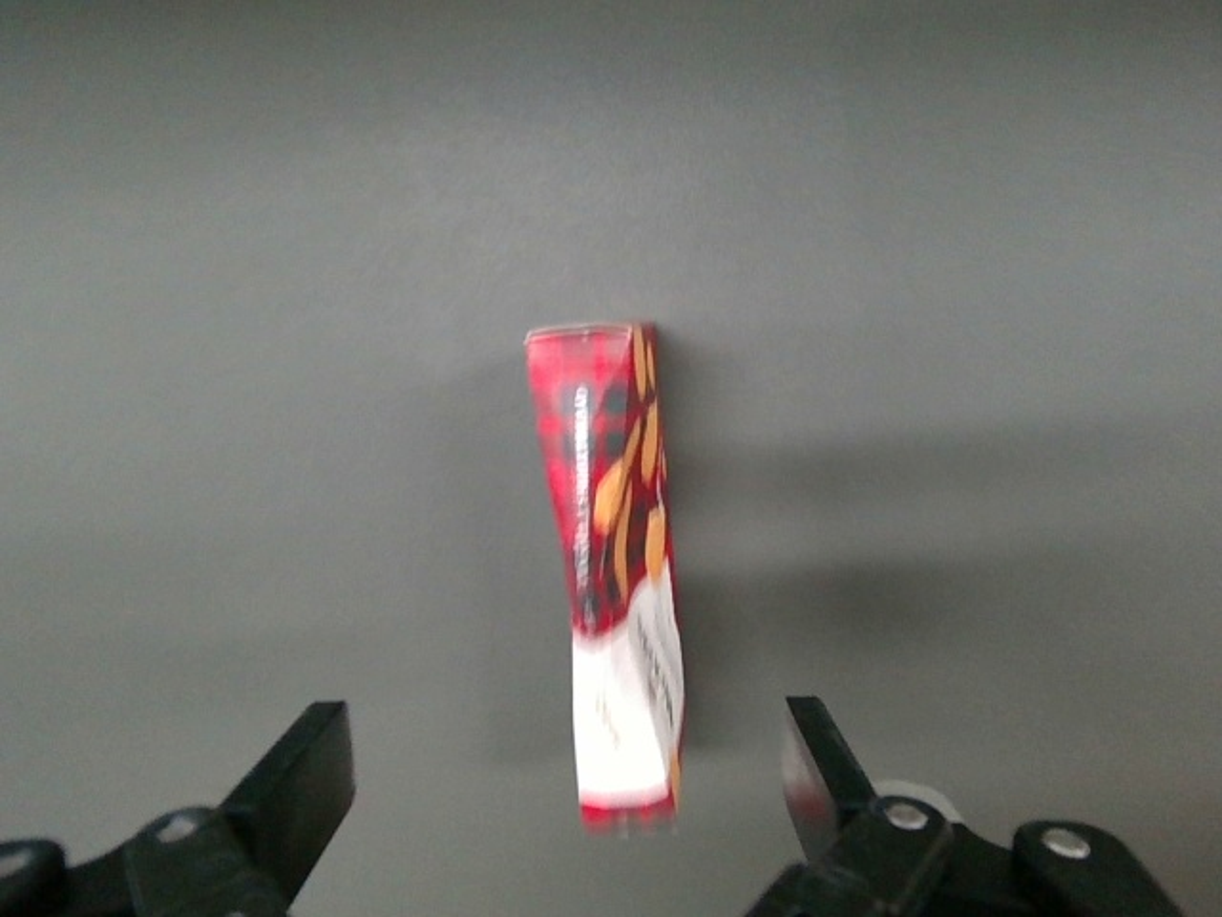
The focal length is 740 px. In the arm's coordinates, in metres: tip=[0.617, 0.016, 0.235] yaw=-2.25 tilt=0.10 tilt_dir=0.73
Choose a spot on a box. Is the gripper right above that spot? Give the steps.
Box: at (619, 572)
Spot straight below the gripper: (613, 558)
Error right in the picture ≈ 0.001 m
Error up in the picture ≈ -0.008 m
Picture right, in the arm's axes = (cos(yaw), sin(yaw)) = (cos(-2.25), sin(-2.25)) = (-0.628, -0.778)
Picture up, in the arm's axes = (-sin(yaw), cos(yaw)) = (0.778, -0.628)
Move = error right · picture right + error up · picture up = 0.001 · (-0.628, -0.778) + (-0.008) · (0.778, -0.628) = (-0.007, 0.004) m
New position = tip + move = (0.617, 0.016) + (-0.007, 0.004) = (0.610, 0.020) m
Length of the move = √((-0.007)² + 0.004²) = 0.008 m
Lined up (within 0.02 m)? 0.008 < 0.02, so yes
